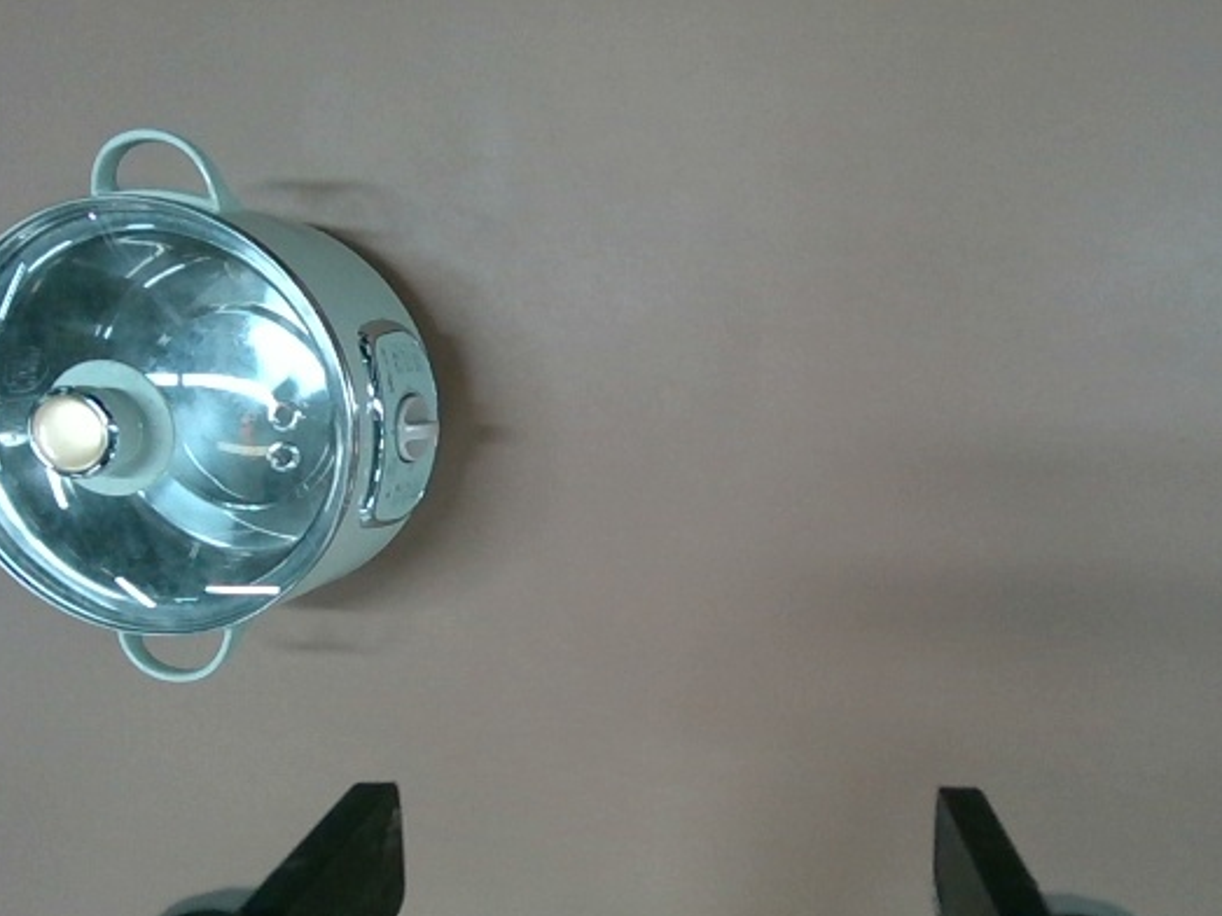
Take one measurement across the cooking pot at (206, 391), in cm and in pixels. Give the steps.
Actual size ≈ 26.2 cm
Edges: (11, 572), (340, 243)
Size in pixels = √((340 − 11)² + (572 − 243)²) = 465 px
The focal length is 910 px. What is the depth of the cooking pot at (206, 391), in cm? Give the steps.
Distance = focal length × actual size / size in pixels = 910 × 26.2 / 465 = 51.3 cm
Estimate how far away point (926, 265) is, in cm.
58.6
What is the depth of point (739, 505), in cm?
61.9
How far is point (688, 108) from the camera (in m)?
0.58
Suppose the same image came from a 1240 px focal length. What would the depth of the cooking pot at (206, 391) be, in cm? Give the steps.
Distance = focal length × actual size / size in pixels = 1240 × 26.2 / 465 = 69.9 cm
